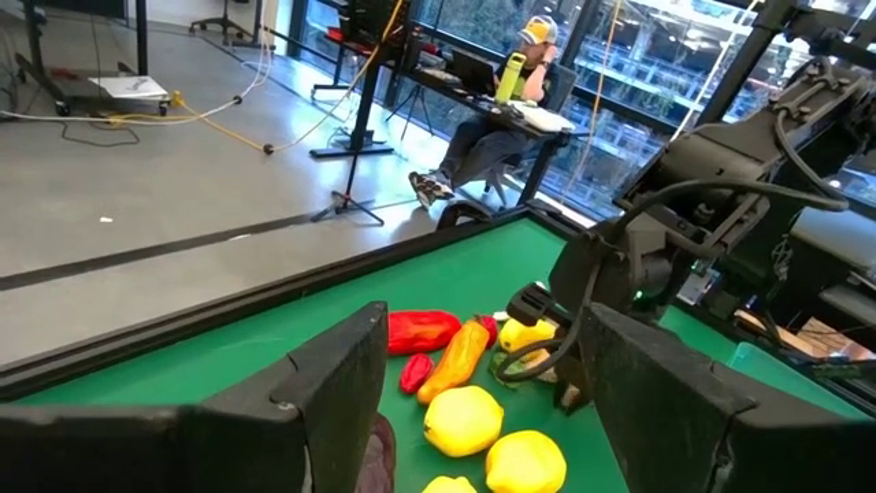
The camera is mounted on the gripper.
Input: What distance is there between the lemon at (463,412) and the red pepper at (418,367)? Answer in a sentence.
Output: Measured point to point, the lemon at (463,412) and the red pepper at (418,367) are 7.2 cm apart.
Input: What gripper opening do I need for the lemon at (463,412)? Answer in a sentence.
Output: The estimated width of the lemon at (463,412) is 6.1 cm.
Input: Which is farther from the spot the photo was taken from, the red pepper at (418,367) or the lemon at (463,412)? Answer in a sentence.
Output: Ranking the red pepper at (418,367) and the lemon at (463,412) by depth, the farther comes out as the red pepper.
